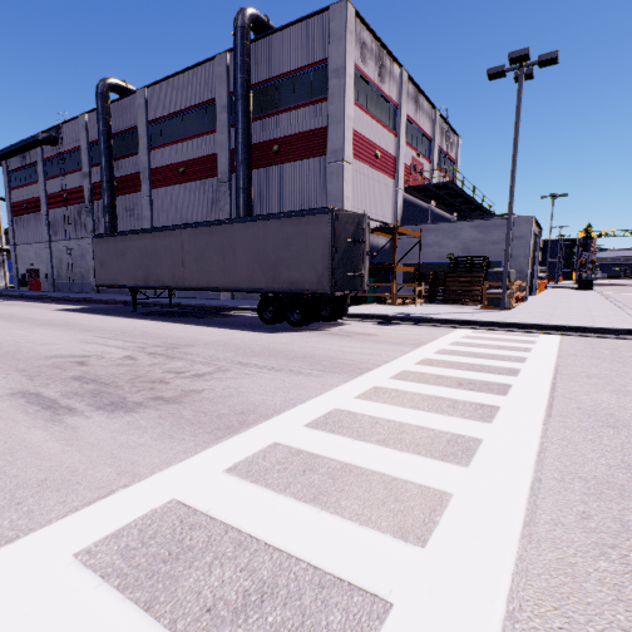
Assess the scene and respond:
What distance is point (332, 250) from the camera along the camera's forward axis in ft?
43.5

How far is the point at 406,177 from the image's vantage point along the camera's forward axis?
30.1 m

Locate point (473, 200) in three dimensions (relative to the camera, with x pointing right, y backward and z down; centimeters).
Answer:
(1276, -3465, -944)

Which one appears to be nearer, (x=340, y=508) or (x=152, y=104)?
(x=340, y=508)

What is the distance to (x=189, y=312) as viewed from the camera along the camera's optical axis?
64.0 ft

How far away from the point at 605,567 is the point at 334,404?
3.50m

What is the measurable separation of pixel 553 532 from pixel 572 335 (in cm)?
1147

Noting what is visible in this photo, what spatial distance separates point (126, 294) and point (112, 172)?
939cm

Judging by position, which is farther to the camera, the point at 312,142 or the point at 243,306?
the point at 312,142

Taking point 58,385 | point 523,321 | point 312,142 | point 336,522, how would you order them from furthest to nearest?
1. point 312,142
2. point 523,321
3. point 58,385
4. point 336,522

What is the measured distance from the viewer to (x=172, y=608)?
2.08 m

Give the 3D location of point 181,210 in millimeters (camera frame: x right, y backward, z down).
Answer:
(-9613, -28124, -7465)

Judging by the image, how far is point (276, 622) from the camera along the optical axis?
2038 millimetres

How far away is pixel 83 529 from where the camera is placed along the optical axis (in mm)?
2708

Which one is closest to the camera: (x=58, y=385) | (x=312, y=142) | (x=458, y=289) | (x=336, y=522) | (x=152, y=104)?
(x=336, y=522)

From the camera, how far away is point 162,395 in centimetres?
594

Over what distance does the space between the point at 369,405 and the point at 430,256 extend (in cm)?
2351

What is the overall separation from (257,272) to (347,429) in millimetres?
11034

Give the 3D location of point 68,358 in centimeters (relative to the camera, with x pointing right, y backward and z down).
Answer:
(-557, -855, 94)

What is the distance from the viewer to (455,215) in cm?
4237

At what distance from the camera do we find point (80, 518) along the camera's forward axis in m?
2.84

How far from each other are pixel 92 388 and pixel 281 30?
2368 cm
